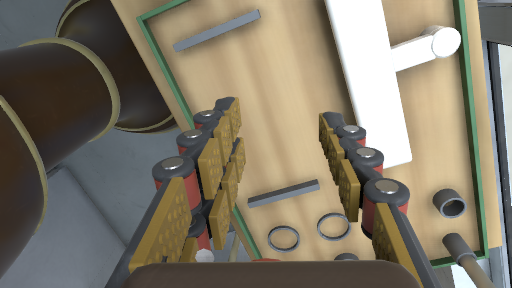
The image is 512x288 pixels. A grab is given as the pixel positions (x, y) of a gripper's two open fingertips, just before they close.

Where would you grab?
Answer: [[427, 211], [467, 188]]

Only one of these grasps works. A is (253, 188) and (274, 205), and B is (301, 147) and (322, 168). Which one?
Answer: A

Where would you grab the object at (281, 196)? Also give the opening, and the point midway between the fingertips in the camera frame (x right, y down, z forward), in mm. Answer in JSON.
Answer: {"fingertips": [[278, 181], [287, 202]], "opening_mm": 31, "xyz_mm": [33, 59, 374]}

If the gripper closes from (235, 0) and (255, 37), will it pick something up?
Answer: Yes

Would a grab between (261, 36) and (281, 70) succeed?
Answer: No

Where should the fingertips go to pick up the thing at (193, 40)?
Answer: [[210, 15], [223, 46]]

